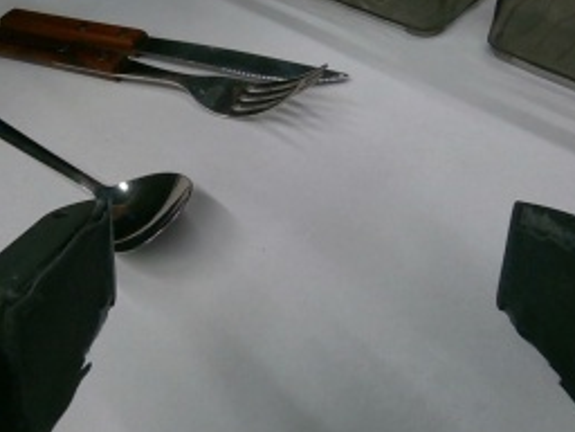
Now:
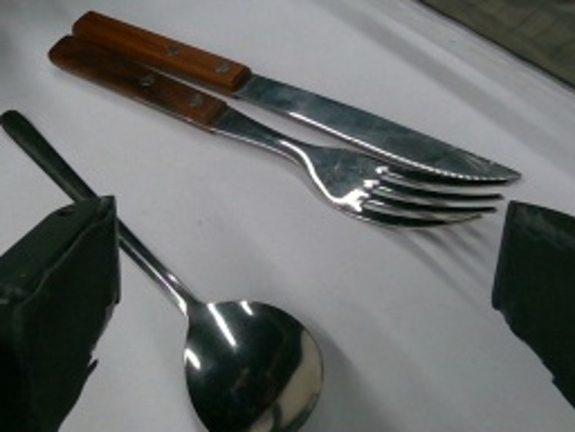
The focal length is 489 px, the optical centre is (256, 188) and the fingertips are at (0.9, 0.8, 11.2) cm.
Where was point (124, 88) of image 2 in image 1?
[43, 58]
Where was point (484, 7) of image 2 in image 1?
out of view
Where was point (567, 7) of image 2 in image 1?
out of view
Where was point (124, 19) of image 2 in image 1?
[42, 10]
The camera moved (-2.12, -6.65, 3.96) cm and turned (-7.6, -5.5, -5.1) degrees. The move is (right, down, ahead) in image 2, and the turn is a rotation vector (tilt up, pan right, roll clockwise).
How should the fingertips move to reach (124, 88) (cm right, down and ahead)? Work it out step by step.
Same point in image 1: (43, 58)
Lens distortion: small
With the camera's turn undone = (43, 58) rotated by (7.6, 5.5, 5.1) degrees = (103, -25)
Disparity in y = -25 - 88 = -113 px
Pixels from centre = -25 - 188 = -213 px
Depth = (focal length × move down - pixels from centre × move ahead) / disparity = (489 × (-6.65) - (-213) × 3.96) / (-113) = (-3251.85 - (-843.48)) / (-113) = -2408.37 / (-113) = 21.3 cm
Right of the camera = (x - centre x) × depth / focal length = (124 - 256) × 21.3 / 489 = -5.7 cm
Down from the camera = (y - centre y) × depth / focal length = (88 - 188) × 21.3 / 489 = -4.4 cm
Offset = (right, down, depth) - fingertips = (-5.7, -4.4, 21.3) - (0.9, 0.8, 11.2) = (-6.6, -5.2, 10.1) cm
Between the fingers? no
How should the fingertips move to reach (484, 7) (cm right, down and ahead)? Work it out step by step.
Same point in image 1: out of view, so can't triangulate
Depth by eye ≈ 18.5 cm
Right of the camera = (x - centre x) × depth / focal length = (484 - 256) × 18.5 / 489 = 8.6 cm
Down from the camera = (y - centre y) × depth / focal length = (7 - 188) × 18.5 / 489 = -6.8 cm
Offset = (right, down, depth) - fingertips = (8.6, -6.8, 18.5) - (0.9, 0.8, 11.2) = (7.7, -7.6, 7.3) cm
Between the fingers? no
